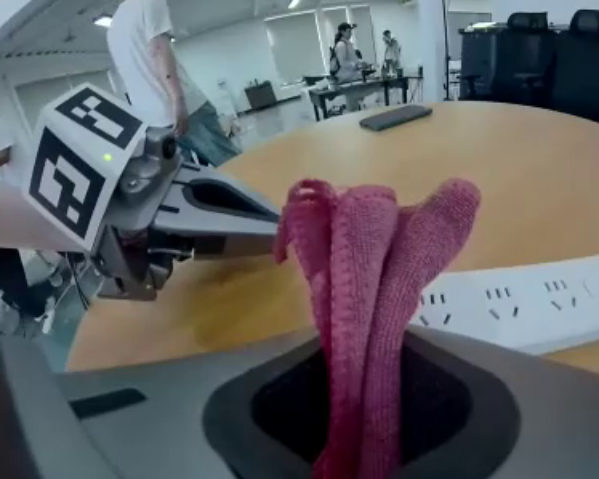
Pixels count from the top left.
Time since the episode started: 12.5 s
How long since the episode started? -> It has been 12.5 s since the episode started.
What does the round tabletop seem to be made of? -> The tabletop seems to be made of wood.
Is pixel (378, 20) or pixel (337, 374) the nearer one? -> Pixel (337, 374)
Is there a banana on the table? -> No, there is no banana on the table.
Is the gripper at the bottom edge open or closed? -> Closed on the cloth
